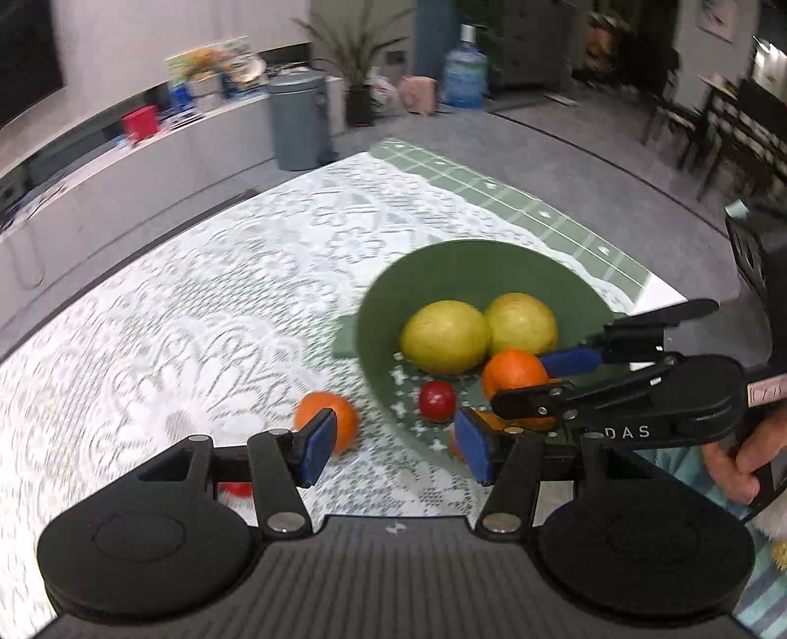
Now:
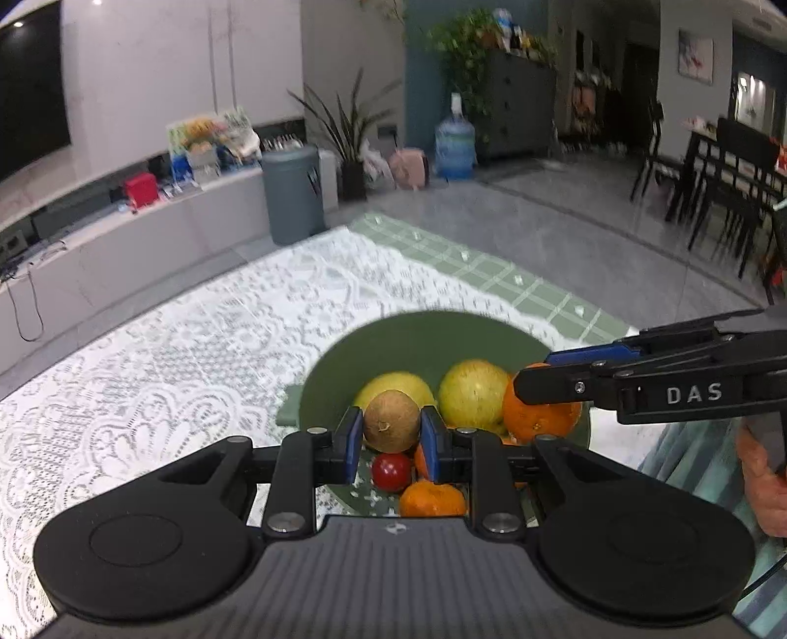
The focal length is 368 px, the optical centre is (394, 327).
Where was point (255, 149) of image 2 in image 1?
[260, 75]
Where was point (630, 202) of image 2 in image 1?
[642, 145]
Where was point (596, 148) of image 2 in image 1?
[607, 87]
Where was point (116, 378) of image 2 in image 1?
[134, 316]
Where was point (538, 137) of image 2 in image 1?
[549, 72]
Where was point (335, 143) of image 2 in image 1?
[342, 68]
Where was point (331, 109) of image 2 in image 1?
[338, 35]
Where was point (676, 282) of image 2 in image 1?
[685, 230]
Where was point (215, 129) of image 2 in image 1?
[218, 57]
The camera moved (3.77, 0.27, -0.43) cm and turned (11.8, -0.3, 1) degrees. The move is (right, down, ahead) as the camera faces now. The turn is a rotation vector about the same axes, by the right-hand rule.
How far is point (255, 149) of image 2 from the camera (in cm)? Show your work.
Match in image 1: (260, 75)
Lens distortion: too large to triangulate
Depth by eye ~ 150.2 cm
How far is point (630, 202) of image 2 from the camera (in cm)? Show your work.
Match in image 1: (642, 145)
Lens distortion: too large to triangulate
Depth by eye ~ 224.4 cm
